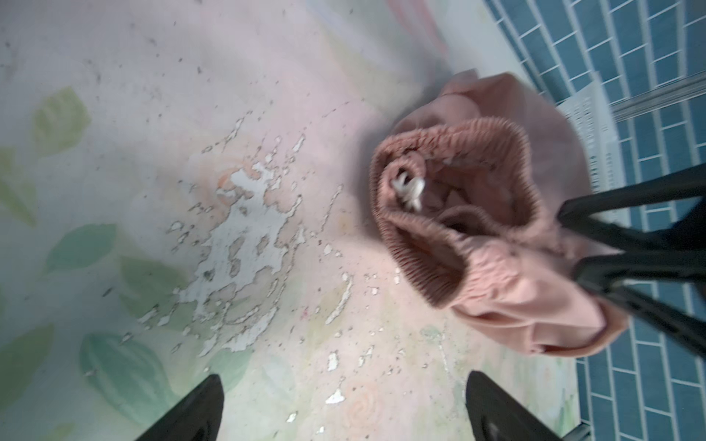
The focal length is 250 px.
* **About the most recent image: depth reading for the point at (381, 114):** 241mm
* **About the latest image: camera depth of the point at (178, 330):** 129mm
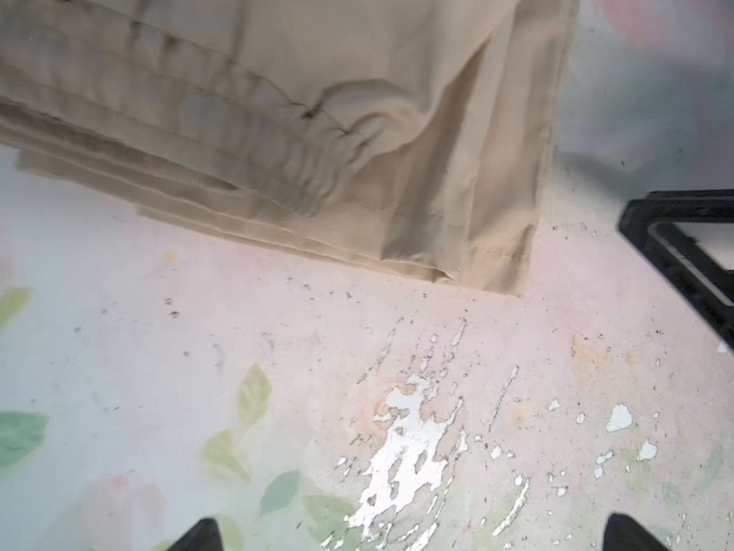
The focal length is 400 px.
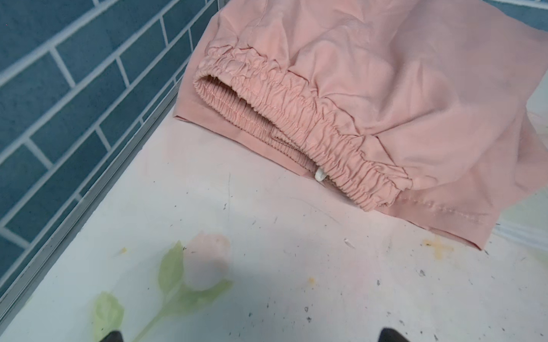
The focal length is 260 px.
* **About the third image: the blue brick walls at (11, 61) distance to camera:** 191mm
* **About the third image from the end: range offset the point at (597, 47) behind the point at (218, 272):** 393mm
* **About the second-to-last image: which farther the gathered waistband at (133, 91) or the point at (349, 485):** the point at (349, 485)
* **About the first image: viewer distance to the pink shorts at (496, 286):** 148mm
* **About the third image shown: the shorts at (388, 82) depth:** 230mm
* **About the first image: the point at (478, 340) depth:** 324mm
